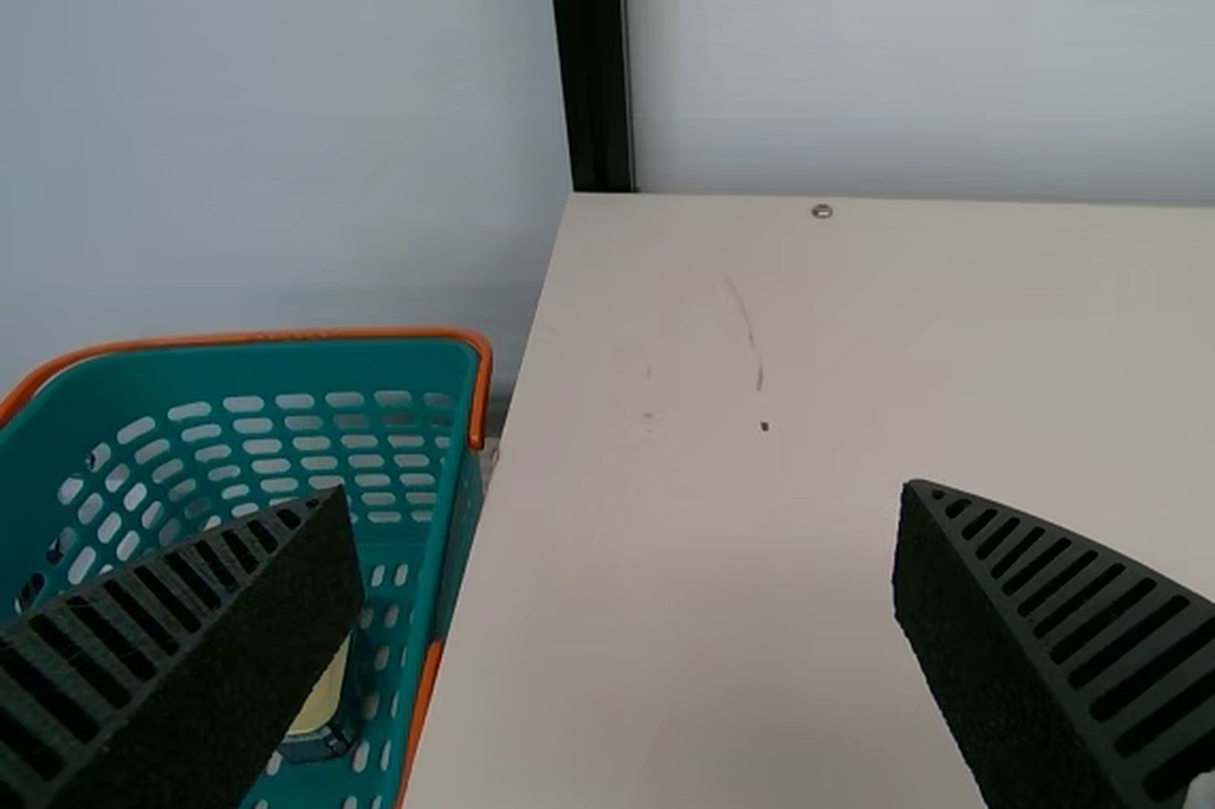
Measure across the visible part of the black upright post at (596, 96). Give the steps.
Actual size ≈ 4.1 cm
Edge pixels: (564, 98), (630, 94)
Apparent size = √((630 - 564)² + (98 - 94)²) = 66 px
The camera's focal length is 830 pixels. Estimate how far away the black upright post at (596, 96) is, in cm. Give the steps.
Depth = focal length × actual size / apparent size = 830 × 4.1 / 66 = 51.6 cm
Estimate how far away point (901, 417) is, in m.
0.410
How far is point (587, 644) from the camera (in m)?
0.326
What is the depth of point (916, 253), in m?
0.505
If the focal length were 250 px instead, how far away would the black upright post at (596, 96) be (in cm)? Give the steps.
Depth = focal length × actual size / apparent size = 250 × 4.1 / 66 = 15.5 cm
